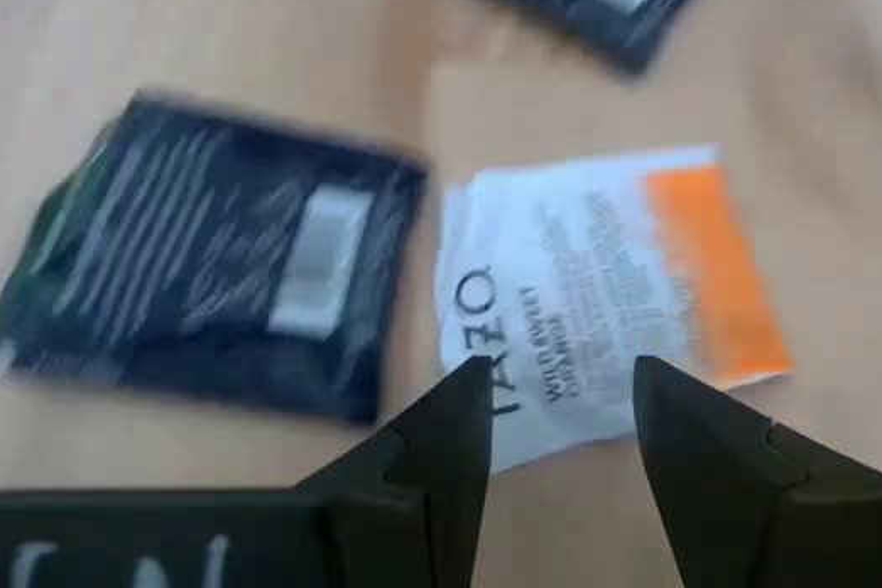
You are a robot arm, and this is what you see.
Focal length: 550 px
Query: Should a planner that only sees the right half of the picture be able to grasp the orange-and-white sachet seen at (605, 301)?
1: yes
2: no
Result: 1
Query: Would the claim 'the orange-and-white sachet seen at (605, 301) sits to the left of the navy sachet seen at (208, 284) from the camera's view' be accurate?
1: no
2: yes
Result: 1
